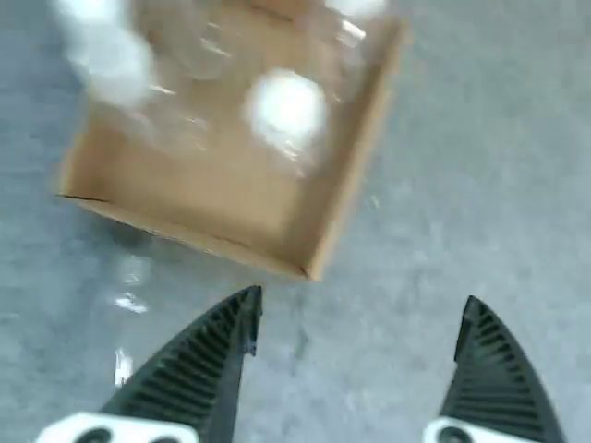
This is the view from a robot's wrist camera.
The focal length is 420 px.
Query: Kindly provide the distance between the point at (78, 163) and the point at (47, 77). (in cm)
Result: Taking depth into account, the point at (78, 163) and the point at (47, 77) are 8.0 centimetres apart.
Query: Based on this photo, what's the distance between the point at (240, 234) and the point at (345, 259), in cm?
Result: The vector from the point at (240, 234) to the point at (345, 259) has a length of 7.0 centimetres.
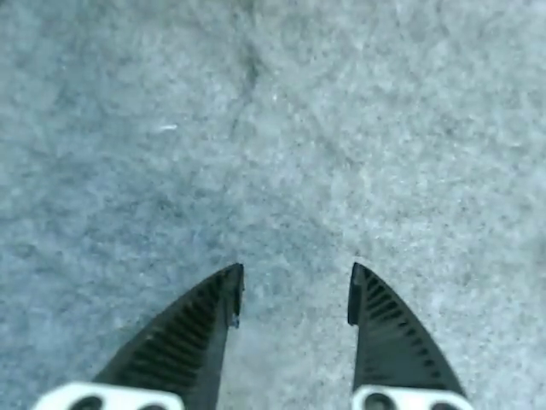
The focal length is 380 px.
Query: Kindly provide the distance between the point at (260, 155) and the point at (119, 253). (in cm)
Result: Taking depth into account, the point at (260, 155) and the point at (119, 253) are 5.7 centimetres apart.
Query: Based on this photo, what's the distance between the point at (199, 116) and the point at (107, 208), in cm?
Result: The vector from the point at (199, 116) to the point at (107, 208) has a length of 4.3 centimetres.
